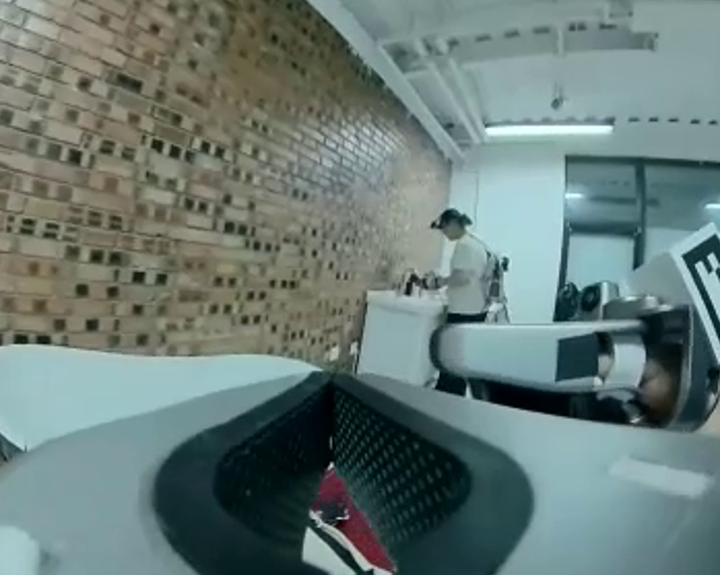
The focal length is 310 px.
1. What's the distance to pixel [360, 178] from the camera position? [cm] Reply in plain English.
The distance between the lens and pixel [360, 178] is 204.6 cm.
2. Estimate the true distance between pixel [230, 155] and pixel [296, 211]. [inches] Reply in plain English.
Measured in 3D, the distance from pixel [230, 155] to pixel [296, 211] is 19.6 in.
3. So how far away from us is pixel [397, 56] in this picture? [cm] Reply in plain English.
In camera coordinates, pixel [397, 56] has a depth of 217.3 cm.
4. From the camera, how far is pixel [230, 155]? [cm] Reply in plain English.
In this image, the depth of pixel [230, 155] is roughly 116.3 cm.
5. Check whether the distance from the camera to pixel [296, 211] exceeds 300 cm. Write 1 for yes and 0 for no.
0
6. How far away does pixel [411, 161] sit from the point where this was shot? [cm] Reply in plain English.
Along the camera's viewing axis, pixel [411, 161] is 274.0 cm out.
